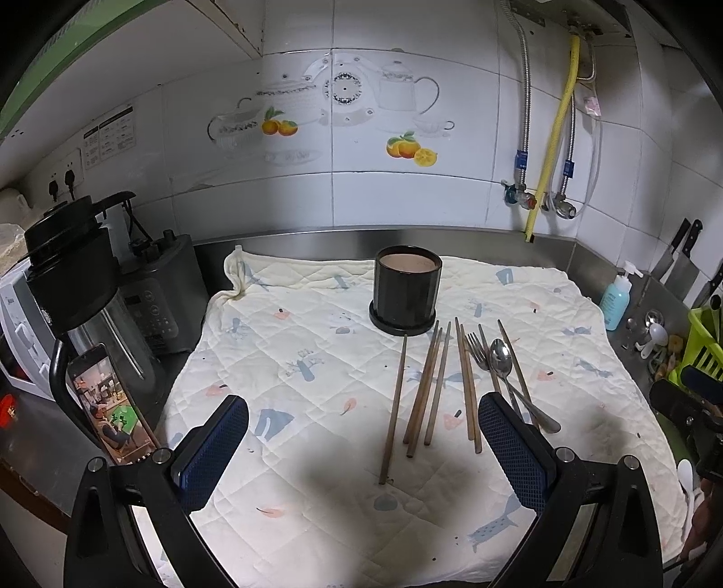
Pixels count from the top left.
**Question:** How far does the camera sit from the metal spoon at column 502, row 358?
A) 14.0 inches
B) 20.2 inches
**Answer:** A

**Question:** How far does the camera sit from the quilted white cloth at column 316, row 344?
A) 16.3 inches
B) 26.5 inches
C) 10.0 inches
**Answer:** A

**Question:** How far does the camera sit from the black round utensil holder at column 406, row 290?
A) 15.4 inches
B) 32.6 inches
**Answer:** A

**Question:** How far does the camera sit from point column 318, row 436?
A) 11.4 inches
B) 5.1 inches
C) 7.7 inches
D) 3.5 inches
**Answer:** A

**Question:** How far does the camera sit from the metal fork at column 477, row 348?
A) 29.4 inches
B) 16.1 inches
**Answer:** B

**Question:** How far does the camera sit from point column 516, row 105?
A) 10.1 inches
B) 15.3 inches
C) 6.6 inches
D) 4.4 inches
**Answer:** B

